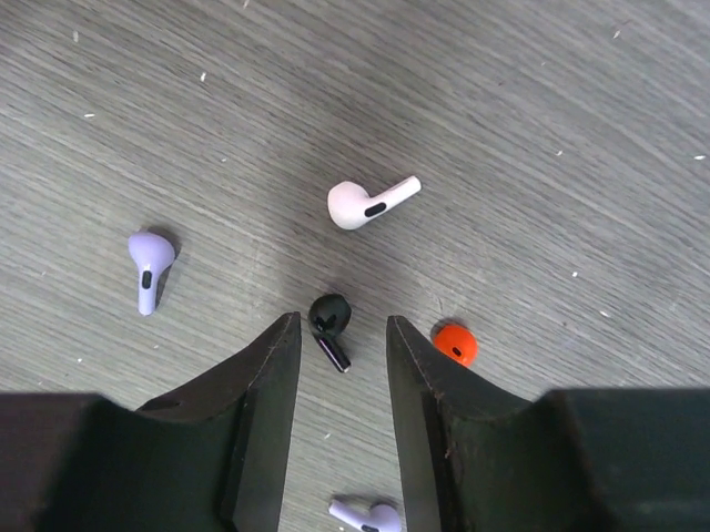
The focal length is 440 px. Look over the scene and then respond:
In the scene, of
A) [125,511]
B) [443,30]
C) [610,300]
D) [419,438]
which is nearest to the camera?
[125,511]

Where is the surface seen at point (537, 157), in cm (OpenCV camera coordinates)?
(6.7, -4.0, 15.3)

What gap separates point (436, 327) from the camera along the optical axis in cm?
17.1

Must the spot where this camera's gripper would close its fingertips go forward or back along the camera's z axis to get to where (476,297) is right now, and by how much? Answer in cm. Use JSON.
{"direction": "forward", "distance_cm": 1.9}

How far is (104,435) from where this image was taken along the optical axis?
0.039 m

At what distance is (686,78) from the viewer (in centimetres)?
14.6

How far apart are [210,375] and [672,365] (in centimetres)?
18.3

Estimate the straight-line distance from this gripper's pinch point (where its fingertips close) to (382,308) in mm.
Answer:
25

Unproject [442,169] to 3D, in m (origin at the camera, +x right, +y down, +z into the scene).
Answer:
(0.033, -0.036, 0.154)

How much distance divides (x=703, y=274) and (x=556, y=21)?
0.361 feet

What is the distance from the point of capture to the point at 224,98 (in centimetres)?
14.8

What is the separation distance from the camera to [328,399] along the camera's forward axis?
0.181 meters

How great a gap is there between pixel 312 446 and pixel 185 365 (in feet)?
0.208

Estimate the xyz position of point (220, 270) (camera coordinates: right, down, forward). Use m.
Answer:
(-0.049, 0.000, 0.165)

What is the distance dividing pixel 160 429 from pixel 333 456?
159mm

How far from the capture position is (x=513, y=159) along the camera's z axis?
6.03 inches

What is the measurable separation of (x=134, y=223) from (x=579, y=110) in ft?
0.536

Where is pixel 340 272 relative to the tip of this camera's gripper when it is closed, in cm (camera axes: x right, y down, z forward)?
(-0.1, -1.7, 1.6)

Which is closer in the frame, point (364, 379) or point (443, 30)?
point (443, 30)

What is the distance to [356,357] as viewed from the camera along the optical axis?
0.575 ft

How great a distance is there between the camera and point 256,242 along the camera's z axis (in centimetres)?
16.2

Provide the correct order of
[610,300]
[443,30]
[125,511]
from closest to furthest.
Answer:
[125,511]
[443,30]
[610,300]

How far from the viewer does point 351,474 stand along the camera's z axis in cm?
19.1

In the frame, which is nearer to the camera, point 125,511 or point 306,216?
point 125,511

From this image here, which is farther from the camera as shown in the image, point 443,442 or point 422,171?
point 422,171

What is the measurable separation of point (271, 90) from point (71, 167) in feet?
0.253

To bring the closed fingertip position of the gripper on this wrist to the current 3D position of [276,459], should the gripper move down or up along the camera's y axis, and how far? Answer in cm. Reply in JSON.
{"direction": "down", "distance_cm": 2.8}
